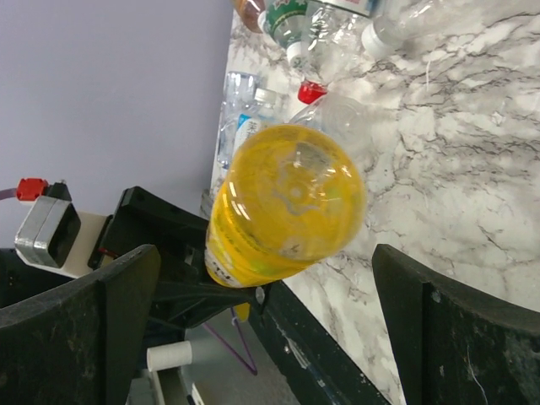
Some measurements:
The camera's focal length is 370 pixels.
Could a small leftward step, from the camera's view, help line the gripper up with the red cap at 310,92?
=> No
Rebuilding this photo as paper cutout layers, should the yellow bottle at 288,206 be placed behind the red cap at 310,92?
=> No
